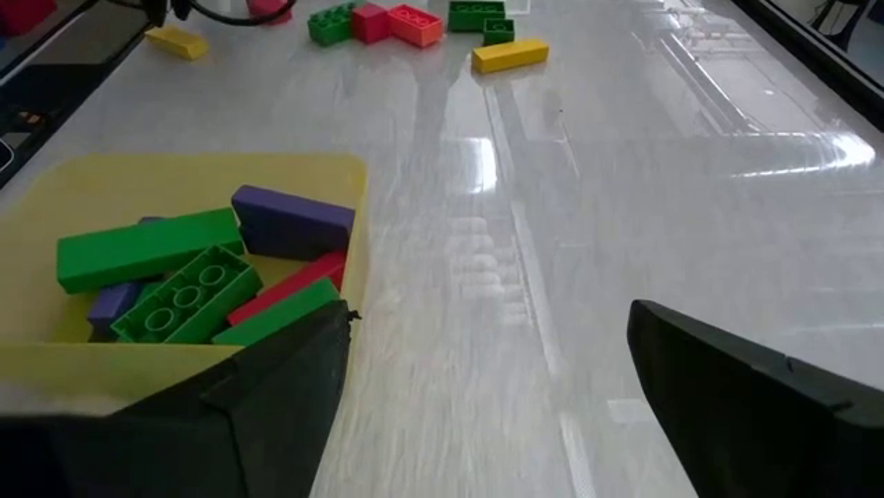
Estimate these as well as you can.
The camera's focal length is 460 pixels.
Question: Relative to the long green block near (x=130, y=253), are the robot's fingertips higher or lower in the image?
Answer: In the image, the robot's fingertips appear lower than the long green block near (x=130, y=253).

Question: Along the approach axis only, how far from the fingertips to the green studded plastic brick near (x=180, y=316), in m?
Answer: 0.118 m in the pointing direction.

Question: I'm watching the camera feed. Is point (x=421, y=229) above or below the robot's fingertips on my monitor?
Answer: Point (x=421, y=229) appears above the robot's fingertips in the image.

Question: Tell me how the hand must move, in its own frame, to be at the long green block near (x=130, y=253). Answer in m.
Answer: The TCP reaches the long green block near (x=130, y=253) after a tool-frame translation of 0.183 m to the left, 0.034 m down and 0.137 m forward.

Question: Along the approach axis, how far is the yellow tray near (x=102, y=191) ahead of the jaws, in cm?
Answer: Something like 17.9 cm.

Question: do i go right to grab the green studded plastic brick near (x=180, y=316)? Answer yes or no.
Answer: No.

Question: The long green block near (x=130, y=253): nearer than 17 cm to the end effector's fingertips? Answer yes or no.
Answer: No.

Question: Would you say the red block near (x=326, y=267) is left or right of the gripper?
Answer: For the red block near (x=326, y=267), it's left.

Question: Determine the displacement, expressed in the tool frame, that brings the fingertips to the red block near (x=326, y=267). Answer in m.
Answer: The hand-frame displacement from the fingertips to the red block near (x=326, y=267) is 0.076 m to the left, 0.045 m down and 0.145 m forward.

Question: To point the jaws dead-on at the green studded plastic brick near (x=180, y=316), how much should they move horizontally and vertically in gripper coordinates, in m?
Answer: It's 0.150 m to the left and 0.062 m down in the gripper's frame.

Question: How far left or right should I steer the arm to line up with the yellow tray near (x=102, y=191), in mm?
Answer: 221 mm to the left, approximately.

